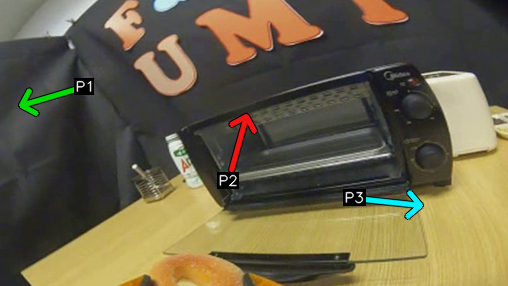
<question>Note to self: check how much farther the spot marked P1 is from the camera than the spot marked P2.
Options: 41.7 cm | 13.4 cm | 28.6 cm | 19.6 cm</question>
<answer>41.7 cm</answer>
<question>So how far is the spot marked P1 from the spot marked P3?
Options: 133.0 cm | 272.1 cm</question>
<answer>133.0 cm</answer>
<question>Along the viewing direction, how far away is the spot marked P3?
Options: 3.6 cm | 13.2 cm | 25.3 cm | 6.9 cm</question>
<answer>25.3 cm</answer>
